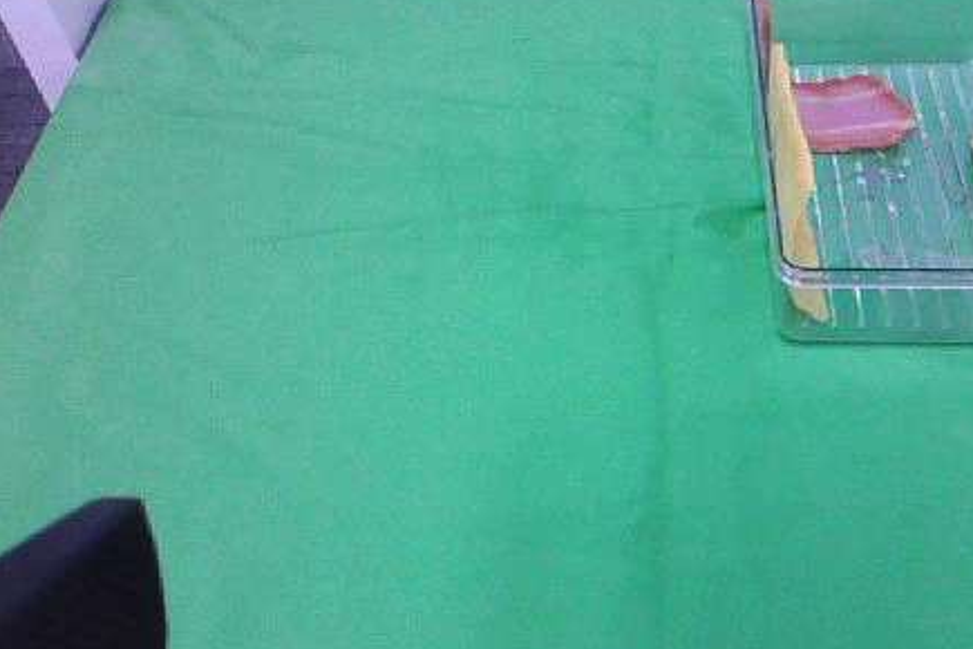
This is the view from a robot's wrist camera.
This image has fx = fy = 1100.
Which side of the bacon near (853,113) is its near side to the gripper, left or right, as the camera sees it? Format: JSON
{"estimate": "left"}
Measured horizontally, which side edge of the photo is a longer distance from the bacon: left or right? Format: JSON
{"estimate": "left"}
